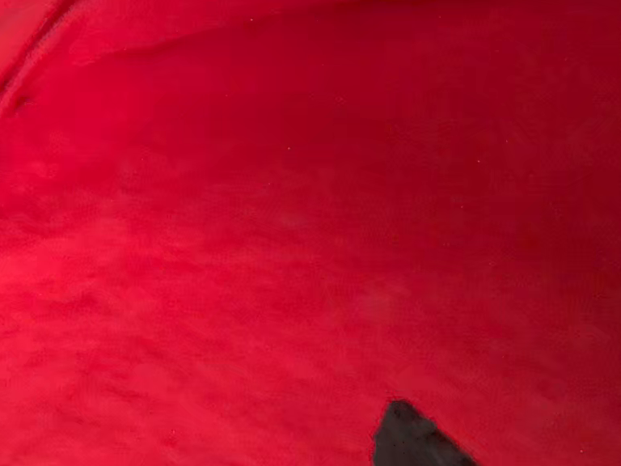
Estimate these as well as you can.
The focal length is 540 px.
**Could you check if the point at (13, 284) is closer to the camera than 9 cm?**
no

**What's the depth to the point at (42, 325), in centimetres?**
~17.9 cm

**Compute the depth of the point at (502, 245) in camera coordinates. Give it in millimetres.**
~153 mm

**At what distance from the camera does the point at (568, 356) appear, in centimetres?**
~15.2 cm

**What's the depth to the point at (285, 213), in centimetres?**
~16.1 cm

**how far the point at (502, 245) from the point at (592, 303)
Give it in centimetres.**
~1.9 cm

